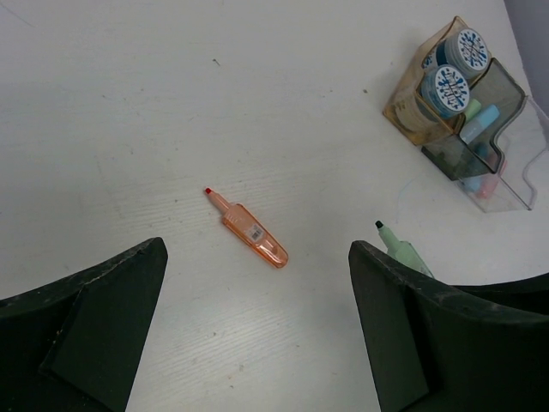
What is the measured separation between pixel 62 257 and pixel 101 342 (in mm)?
238

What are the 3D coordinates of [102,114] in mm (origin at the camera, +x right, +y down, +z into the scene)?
(-159, -91, 321)

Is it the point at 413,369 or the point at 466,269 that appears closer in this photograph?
the point at 413,369

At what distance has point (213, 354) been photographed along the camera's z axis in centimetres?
33.1

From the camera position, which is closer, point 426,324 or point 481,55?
point 426,324

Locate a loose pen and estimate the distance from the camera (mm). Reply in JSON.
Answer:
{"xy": [249, 231], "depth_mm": 350}

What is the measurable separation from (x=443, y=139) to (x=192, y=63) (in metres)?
0.328

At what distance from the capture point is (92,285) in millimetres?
92

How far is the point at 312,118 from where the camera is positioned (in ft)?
1.364

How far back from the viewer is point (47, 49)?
1.018ft

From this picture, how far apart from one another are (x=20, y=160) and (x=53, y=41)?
0.387ft

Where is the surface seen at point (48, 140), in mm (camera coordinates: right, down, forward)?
(-198, -62, 301)

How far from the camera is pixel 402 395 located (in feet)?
0.299

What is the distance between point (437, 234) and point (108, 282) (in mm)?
469

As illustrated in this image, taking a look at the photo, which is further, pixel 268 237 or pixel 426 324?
pixel 268 237

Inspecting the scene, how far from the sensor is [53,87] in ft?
1.011

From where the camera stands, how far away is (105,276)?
98 millimetres

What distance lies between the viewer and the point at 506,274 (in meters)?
0.517
